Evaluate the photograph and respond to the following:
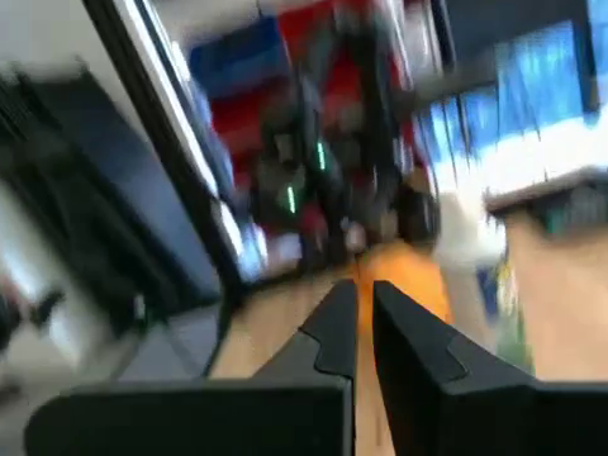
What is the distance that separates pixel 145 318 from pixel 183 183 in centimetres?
33.0

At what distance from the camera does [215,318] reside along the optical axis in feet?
2.58

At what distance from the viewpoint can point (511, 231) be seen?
668mm

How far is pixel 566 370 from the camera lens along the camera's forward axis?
38.7 cm

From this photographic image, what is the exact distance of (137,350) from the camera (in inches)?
31.31

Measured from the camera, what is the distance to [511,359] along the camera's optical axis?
36.4 cm

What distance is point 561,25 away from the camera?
2.94 metres

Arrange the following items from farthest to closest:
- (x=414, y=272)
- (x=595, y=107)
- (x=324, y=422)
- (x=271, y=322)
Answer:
(x=595, y=107) → (x=271, y=322) → (x=414, y=272) → (x=324, y=422)

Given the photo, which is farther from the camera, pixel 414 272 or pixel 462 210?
pixel 414 272

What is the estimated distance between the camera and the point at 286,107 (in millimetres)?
532

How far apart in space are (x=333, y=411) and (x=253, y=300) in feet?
2.56

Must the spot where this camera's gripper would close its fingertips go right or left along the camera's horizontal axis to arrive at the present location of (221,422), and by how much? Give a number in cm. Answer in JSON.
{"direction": "left", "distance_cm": 2.6}

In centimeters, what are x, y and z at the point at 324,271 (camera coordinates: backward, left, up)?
(-78.6, -4.1, -8.3)

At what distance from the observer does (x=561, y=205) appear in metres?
0.64

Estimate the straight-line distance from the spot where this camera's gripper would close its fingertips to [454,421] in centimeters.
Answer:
5.8

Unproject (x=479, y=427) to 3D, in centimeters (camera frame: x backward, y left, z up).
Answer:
(-4.4, -1.9, -2.2)

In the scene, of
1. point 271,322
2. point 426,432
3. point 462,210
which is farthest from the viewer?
point 271,322

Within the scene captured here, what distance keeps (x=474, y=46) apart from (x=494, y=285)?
10.462 feet

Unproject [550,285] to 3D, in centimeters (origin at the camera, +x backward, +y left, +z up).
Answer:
(-51.0, -32.0, -7.5)

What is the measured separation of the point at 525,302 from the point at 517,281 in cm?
4.6

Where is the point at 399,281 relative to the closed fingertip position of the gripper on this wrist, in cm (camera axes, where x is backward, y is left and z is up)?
(-41.3, -10.5, -5.1)

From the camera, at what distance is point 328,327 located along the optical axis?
77 mm

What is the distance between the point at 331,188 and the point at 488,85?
75.0cm

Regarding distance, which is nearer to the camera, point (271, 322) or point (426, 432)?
point (426, 432)

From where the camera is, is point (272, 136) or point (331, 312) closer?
point (331, 312)

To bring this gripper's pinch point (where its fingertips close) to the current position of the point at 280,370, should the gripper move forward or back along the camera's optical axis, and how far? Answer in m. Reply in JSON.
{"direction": "back", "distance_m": 0.046}

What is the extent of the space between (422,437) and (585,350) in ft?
1.45
